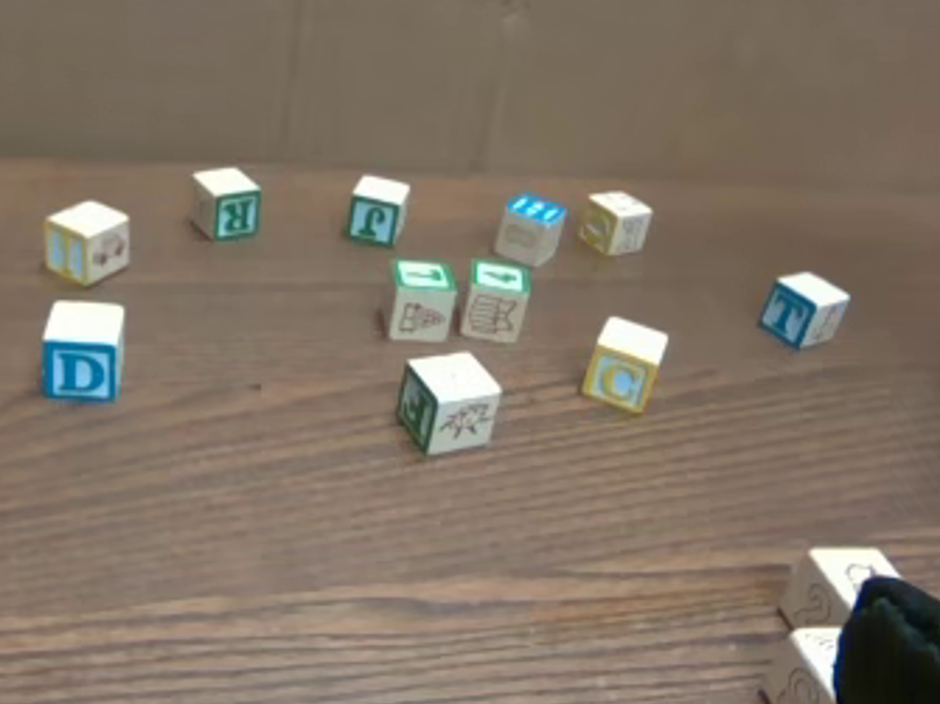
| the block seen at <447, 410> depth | 14.7 inches. |
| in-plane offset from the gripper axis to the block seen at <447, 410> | Right: 1.5 inches and down: 5.1 inches. |
